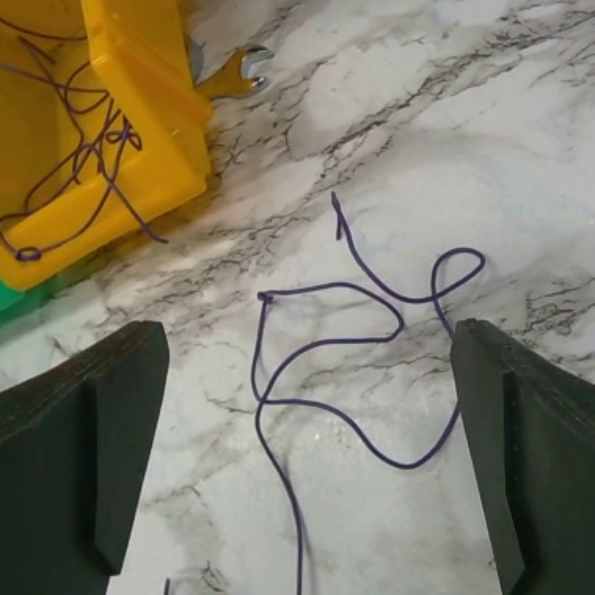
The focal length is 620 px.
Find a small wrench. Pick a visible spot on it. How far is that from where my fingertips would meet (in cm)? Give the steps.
Where the fingertips would meet: pixel (308, 337), depth ≈ 14.9 cm
Small wrench: pixel (233, 80), depth ≈ 33.2 cm
Ahead = object depth − fingertip depth = 33.2 − 14.9 = 18.3 cm
Right of the fingertips ≈ -4.8 cm
Down from the fingertips ≈ -11.4 cm
Total distance = √(ahead² + right² + down²) = √(18.3² + (-4.8)² + (-11.4)²) = 22.1 cm
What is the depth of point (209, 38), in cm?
35.4
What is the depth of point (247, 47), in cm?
33.7
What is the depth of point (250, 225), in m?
0.300
